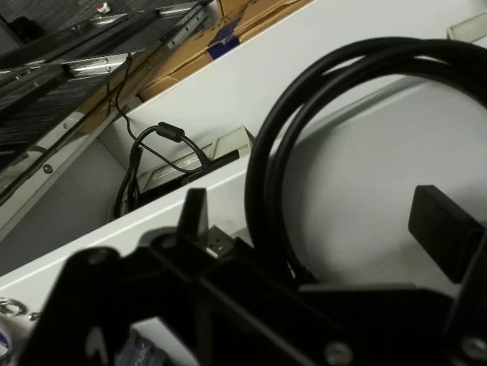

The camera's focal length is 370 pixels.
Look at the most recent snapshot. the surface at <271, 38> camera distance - 18.7 inches
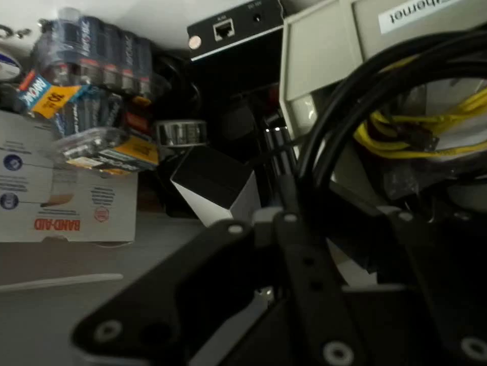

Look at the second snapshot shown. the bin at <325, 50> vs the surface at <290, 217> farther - the bin at <325, 50>
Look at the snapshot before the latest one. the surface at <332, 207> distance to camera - 8.8 inches
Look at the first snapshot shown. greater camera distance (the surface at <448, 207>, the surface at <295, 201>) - the surface at <295, 201>
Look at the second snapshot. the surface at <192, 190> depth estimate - 12.6 inches
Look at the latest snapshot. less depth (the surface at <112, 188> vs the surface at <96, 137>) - the surface at <96, 137>
